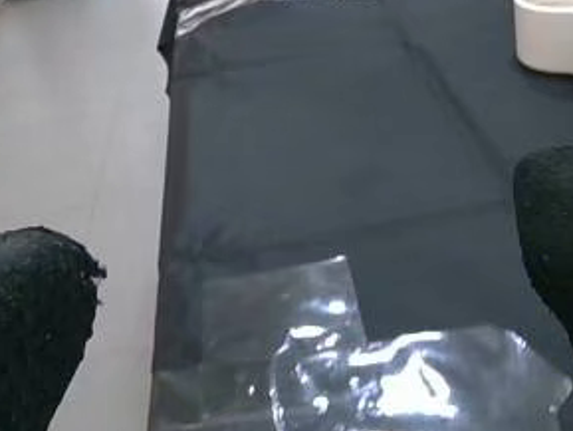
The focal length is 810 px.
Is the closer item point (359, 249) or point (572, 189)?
point (572, 189)

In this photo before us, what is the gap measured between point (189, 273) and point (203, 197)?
0.194 feet

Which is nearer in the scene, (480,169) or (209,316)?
(209,316)

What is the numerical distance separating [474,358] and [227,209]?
0.14m

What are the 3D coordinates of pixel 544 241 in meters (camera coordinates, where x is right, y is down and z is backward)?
(0.030, 0.003, -0.095)

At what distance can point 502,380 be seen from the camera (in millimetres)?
250

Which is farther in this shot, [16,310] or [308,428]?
[308,428]

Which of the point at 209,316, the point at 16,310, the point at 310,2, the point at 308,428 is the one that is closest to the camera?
the point at 16,310

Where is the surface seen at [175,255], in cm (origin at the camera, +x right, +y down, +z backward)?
(-4.6, 1.7, -33.9)

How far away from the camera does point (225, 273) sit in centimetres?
32.0

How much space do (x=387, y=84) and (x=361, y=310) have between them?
7.50 inches

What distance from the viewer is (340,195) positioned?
1.167 feet

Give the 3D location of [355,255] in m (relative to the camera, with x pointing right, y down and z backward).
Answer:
(0.028, 0.015, -0.318)

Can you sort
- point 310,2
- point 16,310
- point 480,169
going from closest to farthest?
point 16,310 < point 480,169 < point 310,2

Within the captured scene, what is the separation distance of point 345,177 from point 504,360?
0.14m

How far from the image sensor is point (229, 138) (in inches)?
16.55

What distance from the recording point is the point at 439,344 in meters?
0.27

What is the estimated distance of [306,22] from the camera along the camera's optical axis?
0.55m

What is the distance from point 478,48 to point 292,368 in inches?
10.62

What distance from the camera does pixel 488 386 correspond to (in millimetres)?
248

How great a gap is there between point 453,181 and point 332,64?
0.16 m

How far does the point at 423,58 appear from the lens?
468 millimetres

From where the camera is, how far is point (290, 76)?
18.79 inches
